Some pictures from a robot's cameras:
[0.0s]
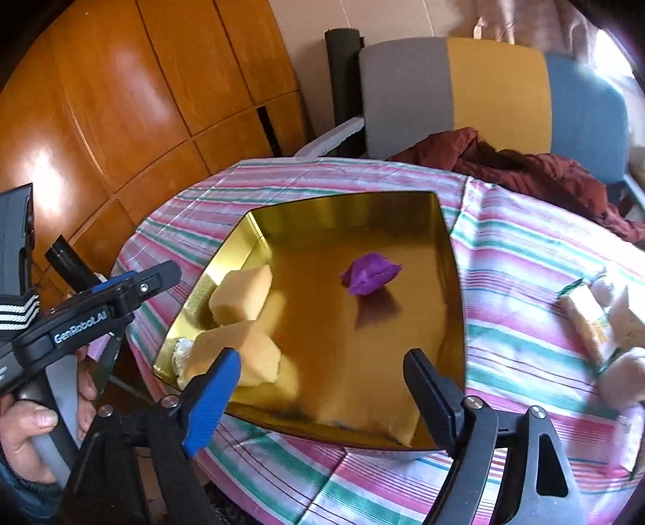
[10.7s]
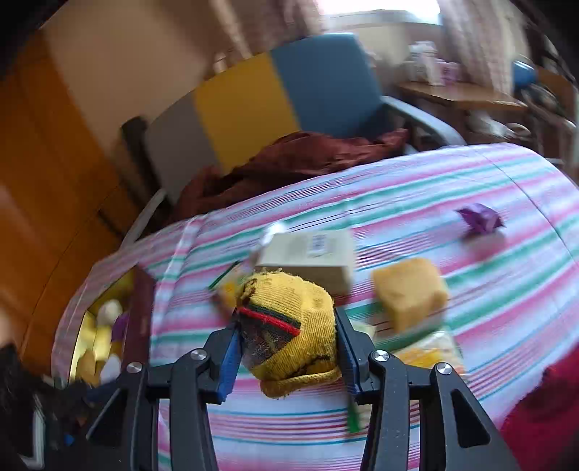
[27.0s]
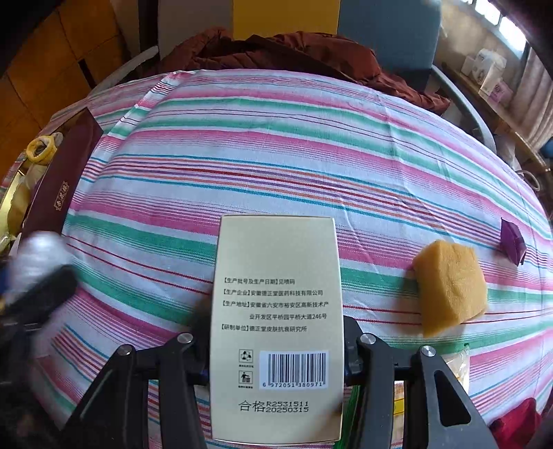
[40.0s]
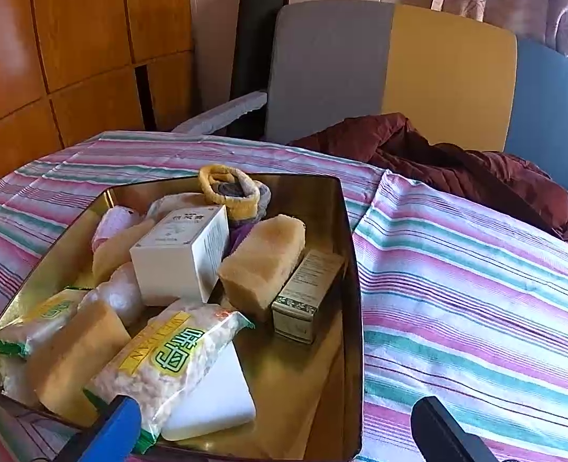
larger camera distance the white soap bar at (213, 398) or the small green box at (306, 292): the small green box
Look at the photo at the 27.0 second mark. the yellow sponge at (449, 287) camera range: 96 millimetres
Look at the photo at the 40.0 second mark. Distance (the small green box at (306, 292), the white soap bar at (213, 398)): 98 millimetres
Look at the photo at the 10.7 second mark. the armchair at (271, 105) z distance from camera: 744 millimetres
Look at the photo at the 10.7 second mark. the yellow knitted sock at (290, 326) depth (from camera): 90 millimetres
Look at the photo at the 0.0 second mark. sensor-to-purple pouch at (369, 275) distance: 234 millimetres
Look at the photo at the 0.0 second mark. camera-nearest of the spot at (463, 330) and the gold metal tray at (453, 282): the spot at (463, 330)
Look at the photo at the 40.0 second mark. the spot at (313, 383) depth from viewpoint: 203 millimetres
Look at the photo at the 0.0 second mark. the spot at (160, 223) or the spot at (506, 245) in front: the spot at (506, 245)
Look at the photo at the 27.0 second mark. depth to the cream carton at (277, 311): 75 millimetres
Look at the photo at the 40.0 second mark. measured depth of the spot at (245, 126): 1113 millimetres
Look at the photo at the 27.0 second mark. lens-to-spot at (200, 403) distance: 97 millimetres
